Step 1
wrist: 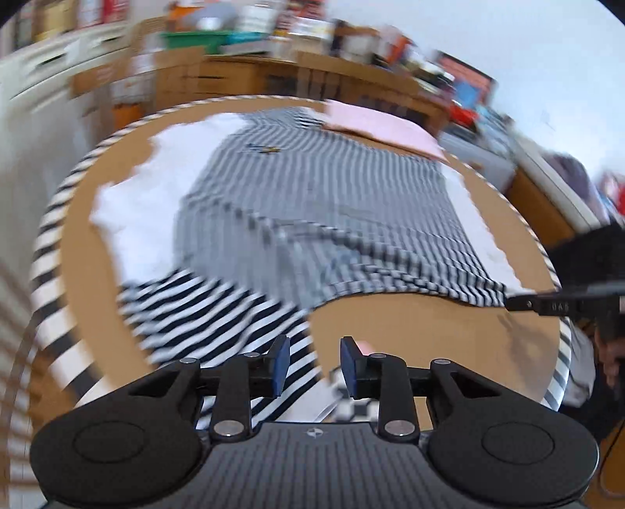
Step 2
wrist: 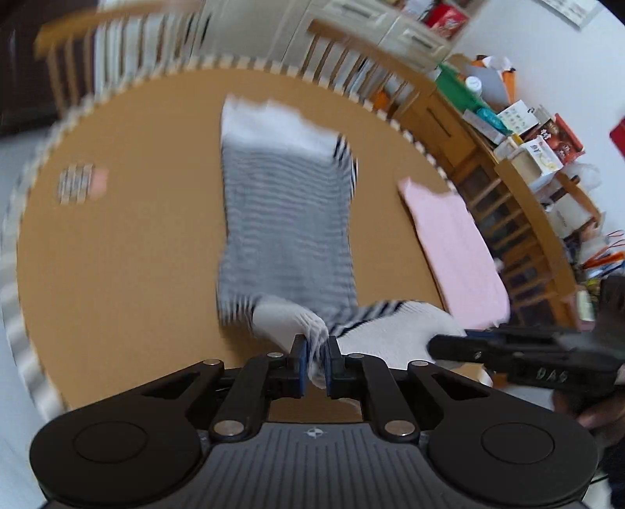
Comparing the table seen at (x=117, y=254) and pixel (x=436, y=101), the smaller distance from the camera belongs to the table seen at (x=117, y=254).
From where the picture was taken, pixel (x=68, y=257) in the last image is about 10 in away.
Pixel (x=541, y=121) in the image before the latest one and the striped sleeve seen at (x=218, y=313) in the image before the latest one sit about 86 in from each other.
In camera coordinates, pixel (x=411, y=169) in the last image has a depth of 24 in.
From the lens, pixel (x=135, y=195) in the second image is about 12 in away.
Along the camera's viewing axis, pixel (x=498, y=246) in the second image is 32 in out.
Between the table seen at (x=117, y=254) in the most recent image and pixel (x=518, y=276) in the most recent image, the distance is 38 in.
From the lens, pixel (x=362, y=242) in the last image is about 17 in away.
